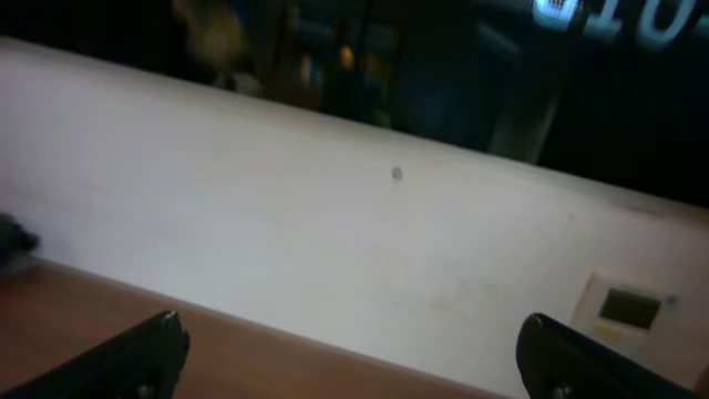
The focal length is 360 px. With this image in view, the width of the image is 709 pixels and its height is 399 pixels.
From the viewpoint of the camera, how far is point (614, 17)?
0.453m

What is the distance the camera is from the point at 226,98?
0.597 m

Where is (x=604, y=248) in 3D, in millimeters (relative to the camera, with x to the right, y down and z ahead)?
(402, 80, 565)

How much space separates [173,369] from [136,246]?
0.684 metres

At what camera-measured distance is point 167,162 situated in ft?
2.075

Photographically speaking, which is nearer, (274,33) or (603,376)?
(603,376)

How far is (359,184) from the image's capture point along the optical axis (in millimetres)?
596

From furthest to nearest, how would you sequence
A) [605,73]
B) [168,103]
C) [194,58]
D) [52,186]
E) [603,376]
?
1. [52,186]
2. [168,103]
3. [194,58]
4. [605,73]
5. [603,376]

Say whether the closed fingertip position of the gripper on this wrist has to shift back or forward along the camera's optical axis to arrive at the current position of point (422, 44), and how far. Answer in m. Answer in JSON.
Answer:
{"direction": "forward", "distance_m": 0.404}

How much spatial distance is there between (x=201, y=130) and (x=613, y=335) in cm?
77.3

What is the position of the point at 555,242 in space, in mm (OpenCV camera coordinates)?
(328, 70, 574)

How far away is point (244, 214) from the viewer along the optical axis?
63.4 cm

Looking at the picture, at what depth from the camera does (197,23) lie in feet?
1.770

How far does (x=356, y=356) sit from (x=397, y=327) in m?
0.092

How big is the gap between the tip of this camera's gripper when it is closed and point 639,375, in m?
0.060

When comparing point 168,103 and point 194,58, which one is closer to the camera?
point 194,58

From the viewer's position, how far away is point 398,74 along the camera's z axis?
20.27 inches

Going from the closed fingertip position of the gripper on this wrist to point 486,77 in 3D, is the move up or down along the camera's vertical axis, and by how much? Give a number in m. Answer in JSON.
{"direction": "up", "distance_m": 0.204}

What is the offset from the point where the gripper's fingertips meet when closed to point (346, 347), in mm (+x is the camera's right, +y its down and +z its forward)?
(-9, 237, 559)

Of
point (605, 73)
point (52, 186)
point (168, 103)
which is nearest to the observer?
point (605, 73)

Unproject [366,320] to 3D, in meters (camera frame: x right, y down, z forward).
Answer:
(0.027, 0.218, 0.641)

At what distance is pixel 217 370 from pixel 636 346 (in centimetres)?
67.5

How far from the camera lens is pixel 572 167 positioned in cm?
51.5

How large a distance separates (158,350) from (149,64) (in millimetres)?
614

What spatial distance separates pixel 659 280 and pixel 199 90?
2.644 ft

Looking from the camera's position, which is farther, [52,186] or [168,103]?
[52,186]

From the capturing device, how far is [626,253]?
22.13 inches
